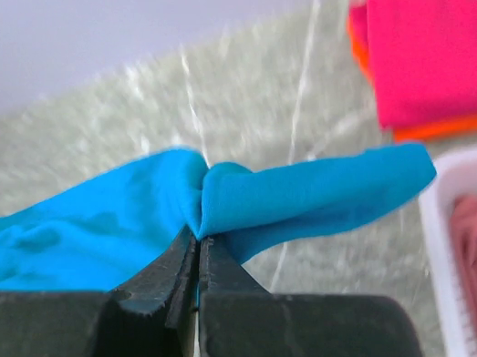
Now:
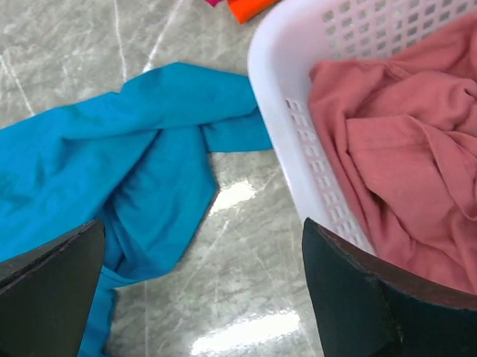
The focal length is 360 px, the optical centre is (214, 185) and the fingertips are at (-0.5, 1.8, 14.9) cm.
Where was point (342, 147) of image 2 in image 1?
[471, 260]
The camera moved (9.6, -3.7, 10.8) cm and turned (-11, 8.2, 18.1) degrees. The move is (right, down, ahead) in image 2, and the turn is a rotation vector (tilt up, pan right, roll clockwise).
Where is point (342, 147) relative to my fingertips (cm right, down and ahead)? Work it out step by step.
In image 1: (471, 260)
Lens distortion: too large to triangulate
Depth by eye: about 23.6 cm
Right of the camera = (x - centre x) * depth / focal length = (342 - 214) * 23.6 / 360 = 8.4 cm
Down from the camera = (y - centre y) * depth / focal length = (147 - 185) * 23.6 / 360 = -2.5 cm
From the fingertips = (right, down, depth) - fingertips = (8.4, -2.5, 23.6) - (-0.5, 1.8, 14.9) = (8.9, -4.3, 8.7) cm
If I closed now, would that point be between the fingertips? no
